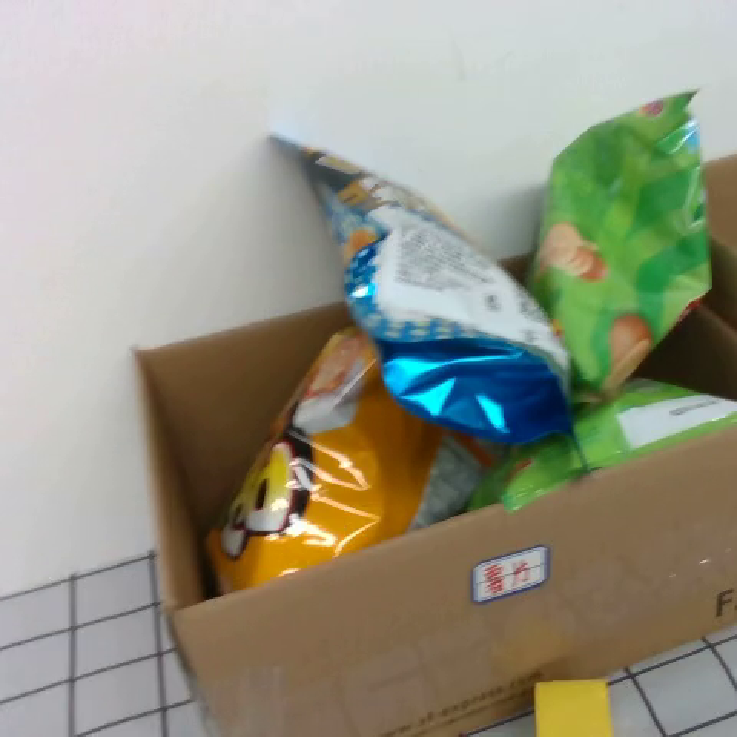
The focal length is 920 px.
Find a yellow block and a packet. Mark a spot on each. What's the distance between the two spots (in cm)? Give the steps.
Yellow block: at (571, 707), depth ≈ 45.2 cm
Packet: at (622, 257), depth ≈ 48.1 cm
Difference in the image plane ≈ 22.4 cm
Depth difference = 48.1 - 45.2 = 2.9 cm
Total distance = √(difference in the image plane² + depth difference²) = √(22.4² + 2.9²) = 22.6 cm
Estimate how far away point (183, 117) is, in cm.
47.6
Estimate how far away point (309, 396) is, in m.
0.460
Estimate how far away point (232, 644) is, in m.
0.378
